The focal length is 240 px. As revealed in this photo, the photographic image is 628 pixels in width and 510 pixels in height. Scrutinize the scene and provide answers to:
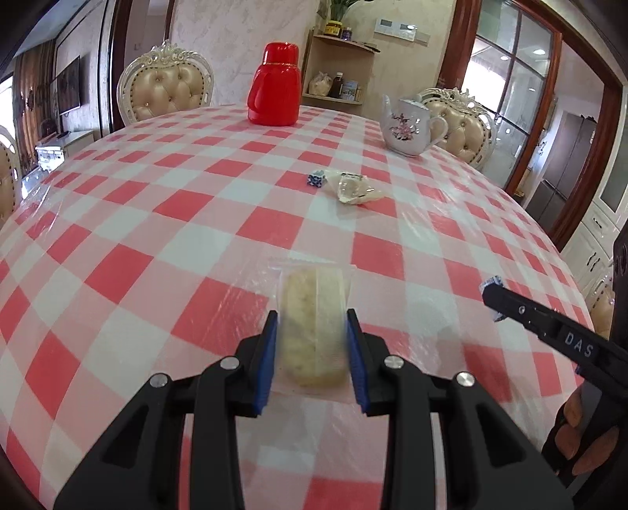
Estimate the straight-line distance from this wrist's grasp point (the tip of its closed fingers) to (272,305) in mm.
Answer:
53

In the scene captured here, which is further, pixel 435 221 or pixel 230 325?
pixel 435 221

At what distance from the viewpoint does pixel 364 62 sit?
1068 millimetres

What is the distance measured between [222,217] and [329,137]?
412 mm

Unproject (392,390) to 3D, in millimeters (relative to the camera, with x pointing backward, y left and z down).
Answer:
(-70, -27, 45)

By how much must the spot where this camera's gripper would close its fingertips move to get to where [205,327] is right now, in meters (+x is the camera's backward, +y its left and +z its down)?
(-0.019, 0.074, 0.013)

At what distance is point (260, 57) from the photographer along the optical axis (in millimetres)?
947

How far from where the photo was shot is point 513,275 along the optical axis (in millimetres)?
264

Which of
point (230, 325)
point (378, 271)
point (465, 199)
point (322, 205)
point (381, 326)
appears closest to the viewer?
point (230, 325)

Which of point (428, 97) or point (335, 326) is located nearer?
point (335, 326)

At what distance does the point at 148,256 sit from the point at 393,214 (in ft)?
0.954

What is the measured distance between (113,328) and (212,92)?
140.3cm

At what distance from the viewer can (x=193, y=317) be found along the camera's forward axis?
153 mm

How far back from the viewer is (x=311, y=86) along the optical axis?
1085 millimetres

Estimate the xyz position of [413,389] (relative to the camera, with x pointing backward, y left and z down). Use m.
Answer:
(-0.065, -0.032, 0.042)

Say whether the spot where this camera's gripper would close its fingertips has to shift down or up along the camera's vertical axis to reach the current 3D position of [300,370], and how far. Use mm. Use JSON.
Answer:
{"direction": "down", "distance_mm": 23}

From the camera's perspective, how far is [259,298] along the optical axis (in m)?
0.177

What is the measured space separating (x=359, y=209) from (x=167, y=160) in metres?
0.329

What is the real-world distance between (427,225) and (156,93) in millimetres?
1273

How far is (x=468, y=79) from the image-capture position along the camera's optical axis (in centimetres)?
101.0

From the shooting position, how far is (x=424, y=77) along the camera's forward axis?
1.039m

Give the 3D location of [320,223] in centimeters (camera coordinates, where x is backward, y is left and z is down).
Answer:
(-26.1, -0.8, -3.9)

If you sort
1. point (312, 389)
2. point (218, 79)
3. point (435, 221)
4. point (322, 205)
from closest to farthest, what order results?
point (312, 389)
point (322, 205)
point (435, 221)
point (218, 79)

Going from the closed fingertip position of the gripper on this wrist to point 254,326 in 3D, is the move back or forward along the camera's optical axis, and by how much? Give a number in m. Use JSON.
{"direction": "forward", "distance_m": 0.028}

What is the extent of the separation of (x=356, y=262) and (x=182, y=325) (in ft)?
0.524

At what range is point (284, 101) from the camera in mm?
514

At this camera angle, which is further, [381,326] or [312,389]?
[381,326]
